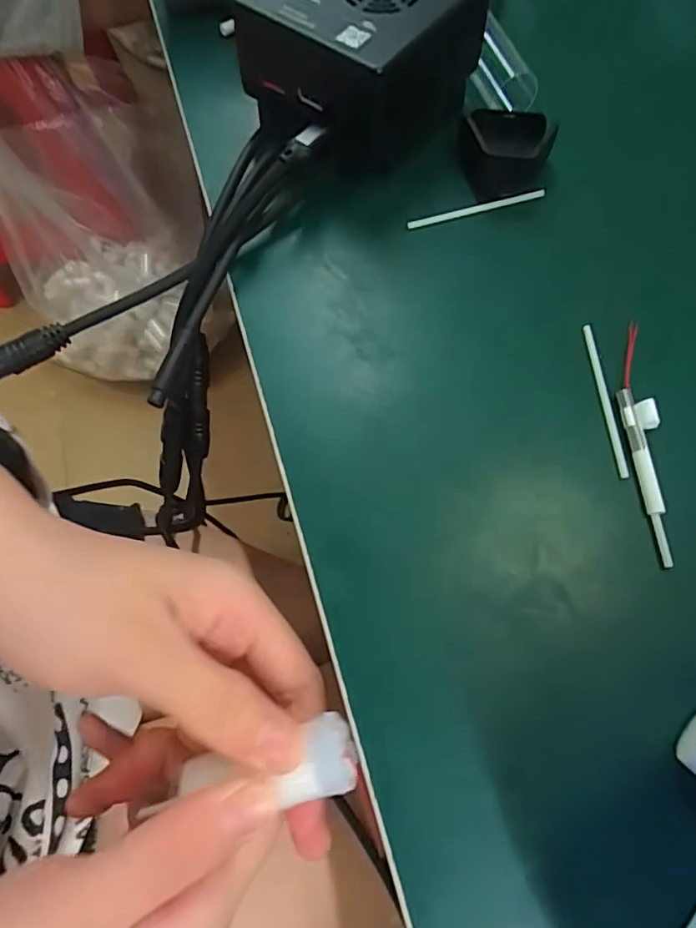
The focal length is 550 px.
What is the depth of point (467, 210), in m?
0.227
